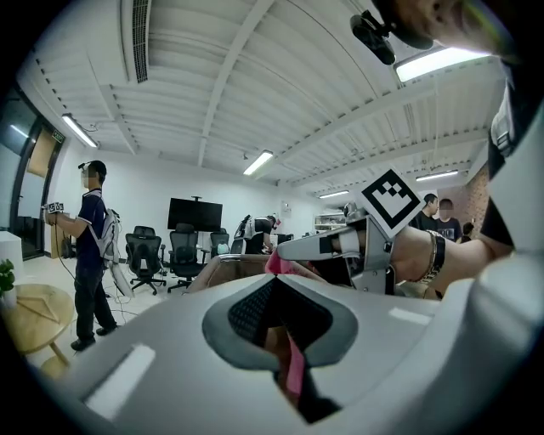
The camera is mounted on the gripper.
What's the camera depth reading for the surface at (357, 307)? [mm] 51 millimeters
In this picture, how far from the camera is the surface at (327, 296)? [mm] 65 millimeters
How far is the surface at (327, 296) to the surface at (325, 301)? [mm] 4 millimeters
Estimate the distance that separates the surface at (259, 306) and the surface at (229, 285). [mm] 27 millimeters
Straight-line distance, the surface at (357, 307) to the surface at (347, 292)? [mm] 13 millimeters
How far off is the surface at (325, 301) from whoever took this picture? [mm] 62 millimeters
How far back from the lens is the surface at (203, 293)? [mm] 68 millimeters
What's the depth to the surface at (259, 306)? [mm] 80 millimeters
